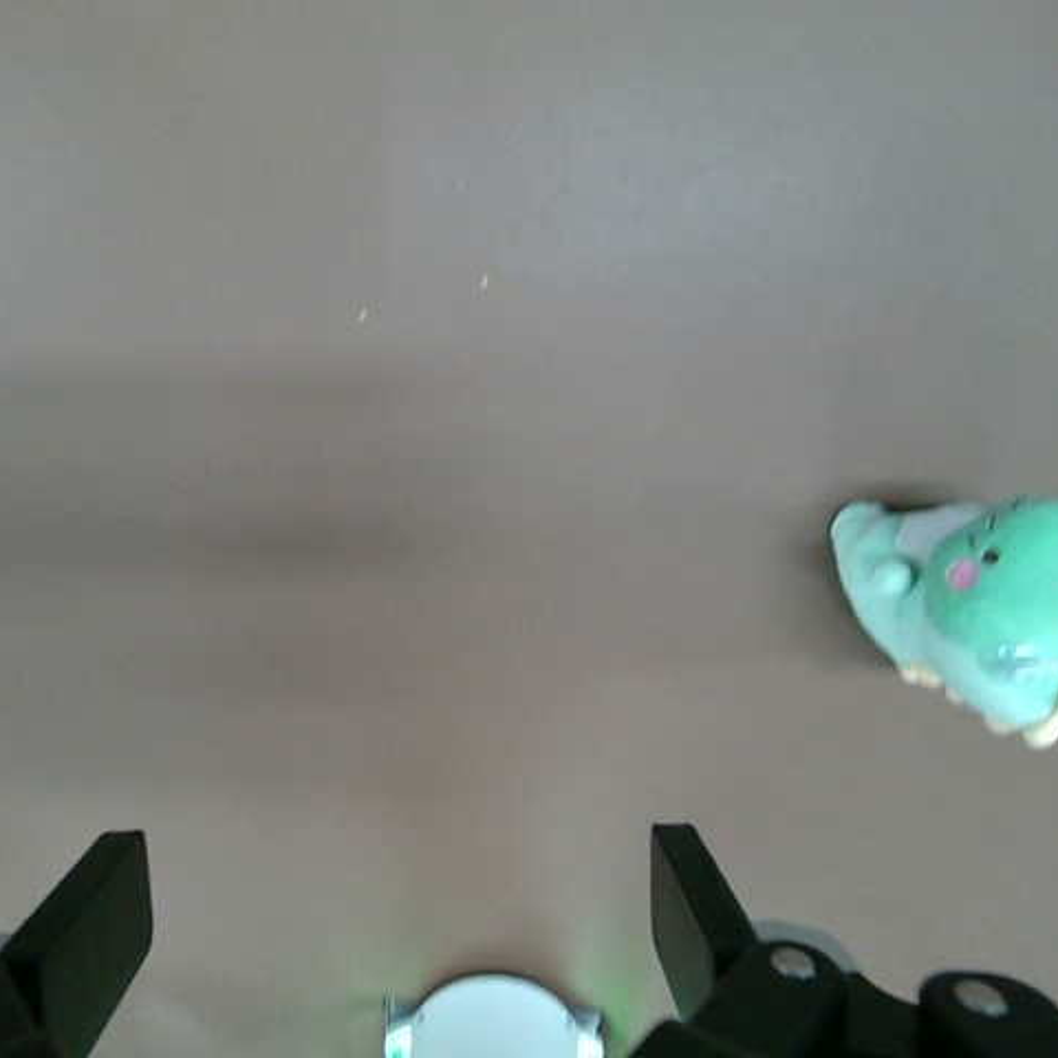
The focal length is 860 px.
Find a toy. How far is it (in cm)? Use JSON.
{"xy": [1012, 607], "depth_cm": 43.1}
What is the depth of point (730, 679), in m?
0.630
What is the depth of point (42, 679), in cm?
65.6
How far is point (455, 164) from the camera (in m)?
0.535
